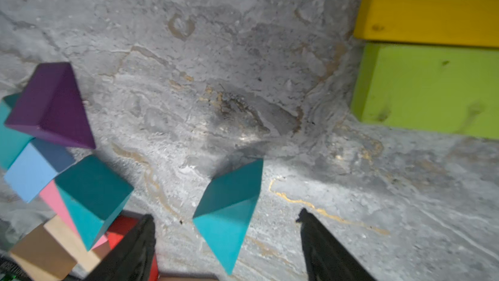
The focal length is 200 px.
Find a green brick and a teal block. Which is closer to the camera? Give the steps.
Green brick: pixel (448, 89), depth ≈ 7.7 cm
Teal block: pixel (4, 142), depth ≈ 14.8 cm
Comparison: 7.7 < 14.8
Closer: green brick
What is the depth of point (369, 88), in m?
0.082
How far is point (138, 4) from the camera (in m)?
0.108
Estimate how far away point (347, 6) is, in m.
0.087
